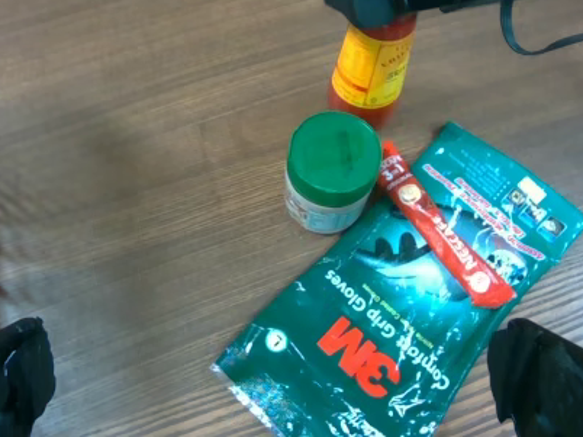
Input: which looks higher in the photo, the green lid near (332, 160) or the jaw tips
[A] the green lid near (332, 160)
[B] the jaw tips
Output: A
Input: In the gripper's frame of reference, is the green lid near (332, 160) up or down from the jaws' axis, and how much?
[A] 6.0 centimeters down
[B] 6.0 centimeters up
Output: A
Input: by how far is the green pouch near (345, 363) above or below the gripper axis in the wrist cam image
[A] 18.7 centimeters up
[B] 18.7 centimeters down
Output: B
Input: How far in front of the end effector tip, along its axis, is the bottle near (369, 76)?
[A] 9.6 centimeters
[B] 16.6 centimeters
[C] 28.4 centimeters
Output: C
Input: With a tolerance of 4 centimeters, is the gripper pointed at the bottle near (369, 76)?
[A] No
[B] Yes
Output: A
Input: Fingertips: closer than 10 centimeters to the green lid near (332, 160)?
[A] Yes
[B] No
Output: B
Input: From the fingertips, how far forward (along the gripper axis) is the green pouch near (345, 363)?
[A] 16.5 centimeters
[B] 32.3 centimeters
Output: A
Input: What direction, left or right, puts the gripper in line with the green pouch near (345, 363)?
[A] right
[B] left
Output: A
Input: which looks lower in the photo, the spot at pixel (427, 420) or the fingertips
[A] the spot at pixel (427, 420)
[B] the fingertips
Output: A
